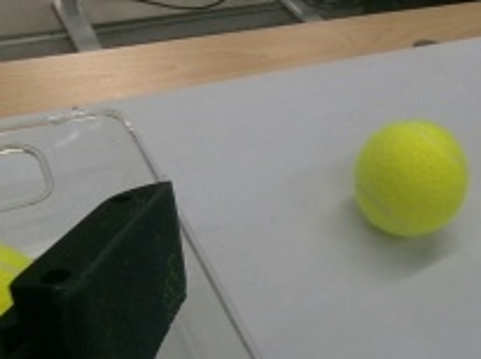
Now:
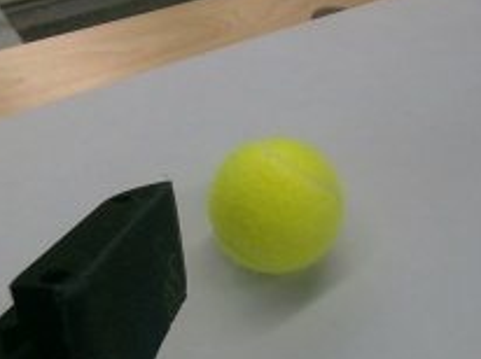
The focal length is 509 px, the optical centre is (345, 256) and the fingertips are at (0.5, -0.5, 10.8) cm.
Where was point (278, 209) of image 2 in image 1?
[424, 172]
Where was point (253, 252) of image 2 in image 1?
[396, 210]
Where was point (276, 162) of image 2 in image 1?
[424, 136]
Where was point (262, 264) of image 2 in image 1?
[398, 223]
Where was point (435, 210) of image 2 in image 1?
out of view
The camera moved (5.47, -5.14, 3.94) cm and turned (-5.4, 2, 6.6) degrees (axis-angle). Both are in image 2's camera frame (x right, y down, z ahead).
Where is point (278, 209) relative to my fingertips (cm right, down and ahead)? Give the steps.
Same point in image 1: (424, 172)
Lens distortion: small
Without the rotation = (424, 172) rotated by (5.4, -2, -6.6) degrees = (394, 115)
Shift in x = 394 - 278 = 116 px
Pixels from centre = 394 - 345 = 49 px
Depth = (focal length * move right - pixels from centre * move ahead) / shift = (509 * 5.47 - 49 * 3.94) / 116 = (2784.23 - 193.06) / 116 = 2591.17 / 116 = 22.3 cm
Right of the camera = (x - centre x) * depth / focal length = (278 - 345) * 22.3 / 509 = -2.9 cm
Down from the camera = (y - centre y) * depth / focal length = (209 - 256) * 22.3 / 509 = -2.1 cm
From the fingertips = (right, down, depth) - fingertips = (-2.9, -2.1, 22.3) - (0.5, -0.5, 10.8) = (-3.4, -1.6, 11.5) cm
Would closing now pinch that exact spot? no
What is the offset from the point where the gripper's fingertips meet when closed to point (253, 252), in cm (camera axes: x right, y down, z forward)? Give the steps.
Same point in image 1: (396, 210)
Lens distortion: small
Without the rotation = (396, 210) rotated by (5.4, -2, -6.6) degrees = (370, 157)
Shift in x = 370 - 253 = 117 px
Pixels from centre = 370 - 345 = 25 px
Depth = (focal length * move right - pixels from centre * move ahead) / shift = (509 * 5.47 - 25 * 3.94) / 117 = (2784.23 - 98.5) / 117 = 2685.73 / 117 = 23.0 cm
Right of the camera = (x - centre x) * depth / focal length = (253 - 345) * 23.0 / 509 = -4.2 cm
Down from the camera = (y - centre y) * depth / focal length = (252 - 256) * 23.0 / 509 = -0.2 cm
From the fingertips = (right, down, depth) - fingertips = (-4.2, -0.2, 23.0) - (0.5, -0.5, 10.8) = (-4.7, 0.3, 12.2) cm
Would closing now pinch that exact spot? no
